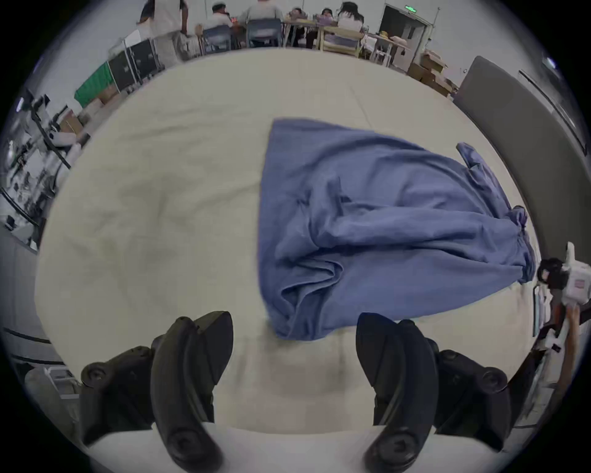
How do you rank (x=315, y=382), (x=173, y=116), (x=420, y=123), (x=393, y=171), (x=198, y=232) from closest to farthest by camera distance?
(x=315, y=382), (x=198, y=232), (x=393, y=171), (x=173, y=116), (x=420, y=123)

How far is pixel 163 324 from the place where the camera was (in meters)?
0.145

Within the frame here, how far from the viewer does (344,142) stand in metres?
0.230

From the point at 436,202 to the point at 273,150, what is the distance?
10.11 inches

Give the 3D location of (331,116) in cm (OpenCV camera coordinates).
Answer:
(6.6, -22.8, 27.5)

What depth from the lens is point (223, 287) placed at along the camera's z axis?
0.166m

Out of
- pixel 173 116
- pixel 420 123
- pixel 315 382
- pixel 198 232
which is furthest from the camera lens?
pixel 420 123

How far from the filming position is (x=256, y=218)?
19.2 centimetres

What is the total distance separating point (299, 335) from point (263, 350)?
0.132 ft

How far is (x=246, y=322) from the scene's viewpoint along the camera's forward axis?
0.158 meters

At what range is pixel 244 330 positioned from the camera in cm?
15.5

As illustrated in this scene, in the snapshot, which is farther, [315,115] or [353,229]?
[315,115]

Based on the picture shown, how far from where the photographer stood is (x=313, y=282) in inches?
6.62

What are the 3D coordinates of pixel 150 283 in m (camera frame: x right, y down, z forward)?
(-0.173, 0.055, 0.157)

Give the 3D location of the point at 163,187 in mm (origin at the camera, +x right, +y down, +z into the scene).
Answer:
(-192, -73, 201)

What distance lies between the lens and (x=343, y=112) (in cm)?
28.6

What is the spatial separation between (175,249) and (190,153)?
159 millimetres

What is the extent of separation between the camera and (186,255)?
0.173 m

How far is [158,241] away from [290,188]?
7.00 inches

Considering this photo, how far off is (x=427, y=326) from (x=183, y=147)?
1.464 ft

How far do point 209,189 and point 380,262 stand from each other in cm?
22.5

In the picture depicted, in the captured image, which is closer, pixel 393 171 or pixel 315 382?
pixel 315 382

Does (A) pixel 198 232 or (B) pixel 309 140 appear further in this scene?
(B) pixel 309 140
